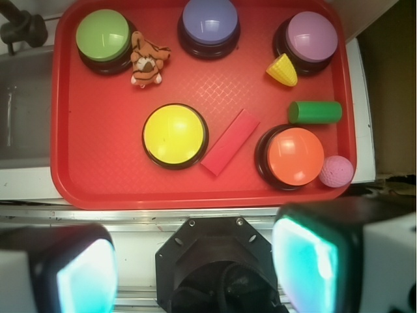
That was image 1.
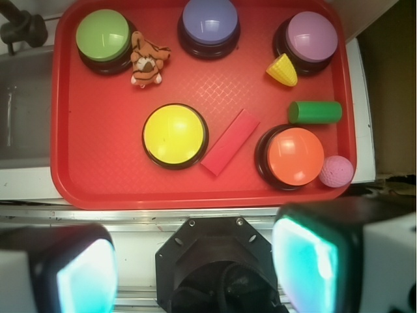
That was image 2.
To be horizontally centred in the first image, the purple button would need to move left.
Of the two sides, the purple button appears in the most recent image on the right.
